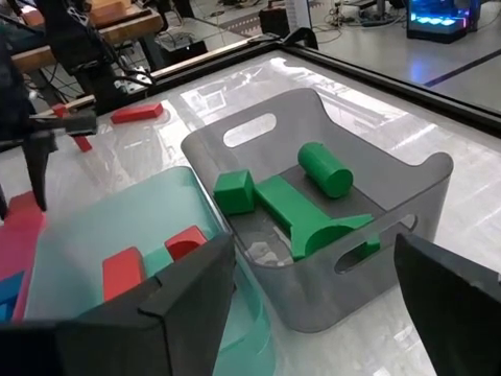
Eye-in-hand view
my fingertips and the grey handled tray located at (319, 287): how far apart?
A: 13.5 cm
B: 9.0 cm
C: 6.0 cm
B: 9.0 cm
How far should you strafe to line up with the teal tray located at (138, 217)?
A: right: 14.0 cm
B: left: 14.0 cm
B: left: 14.0 cm
how far forward along the approach axis is the teal tray located at (138, 217) relative to the finger tips
A: 17.0 cm
B: 8.2 cm
A: 17.0 cm
